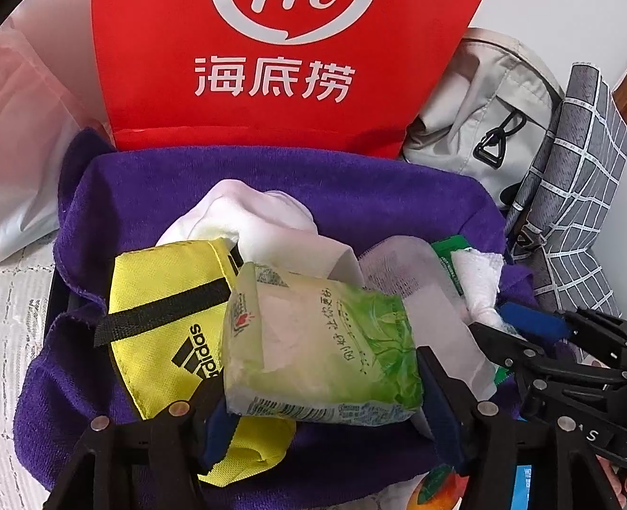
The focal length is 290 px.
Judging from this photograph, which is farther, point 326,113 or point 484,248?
point 484,248

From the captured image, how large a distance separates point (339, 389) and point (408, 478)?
8.5 cm

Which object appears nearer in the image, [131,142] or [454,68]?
[131,142]

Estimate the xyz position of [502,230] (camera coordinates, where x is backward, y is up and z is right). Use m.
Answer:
(-0.215, 0.024, 0.164)

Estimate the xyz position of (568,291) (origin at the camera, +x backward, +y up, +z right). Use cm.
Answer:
(-23.5, -3.5, 28.9)

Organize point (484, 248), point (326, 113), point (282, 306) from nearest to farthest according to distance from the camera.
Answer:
point (282, 306) → point (326, 113) → point (484, 248)

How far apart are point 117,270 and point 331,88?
155 millimetres

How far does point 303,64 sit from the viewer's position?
0.145 metres

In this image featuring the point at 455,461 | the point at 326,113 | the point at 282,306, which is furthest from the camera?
the point at 326,113

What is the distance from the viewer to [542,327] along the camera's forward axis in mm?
151

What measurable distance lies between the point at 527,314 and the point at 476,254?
0.205ft

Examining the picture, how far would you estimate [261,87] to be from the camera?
0.154 metres

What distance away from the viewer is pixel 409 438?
130mm

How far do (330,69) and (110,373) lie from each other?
212mm

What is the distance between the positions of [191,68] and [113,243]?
11.9 centimetres

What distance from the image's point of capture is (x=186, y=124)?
0.166 metres

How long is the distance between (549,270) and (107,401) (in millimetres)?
349

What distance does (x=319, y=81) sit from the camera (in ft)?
0.514

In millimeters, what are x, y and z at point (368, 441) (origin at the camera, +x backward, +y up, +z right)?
(-129, -98, 28)

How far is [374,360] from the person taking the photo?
0.296 feet

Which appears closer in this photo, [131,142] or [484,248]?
[131,142]

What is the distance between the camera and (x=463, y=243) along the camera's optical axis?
22.0cm

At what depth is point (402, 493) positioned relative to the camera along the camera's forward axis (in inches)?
4.93
